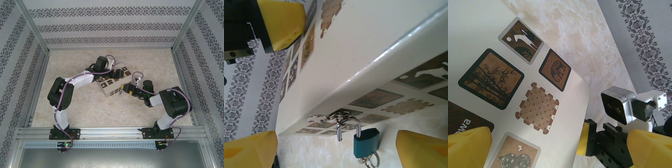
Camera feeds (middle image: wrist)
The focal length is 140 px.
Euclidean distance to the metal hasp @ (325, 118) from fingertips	0.9 inches.
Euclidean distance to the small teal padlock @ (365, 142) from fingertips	1.7 inches.
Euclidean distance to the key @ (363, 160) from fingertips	2.9 inches.
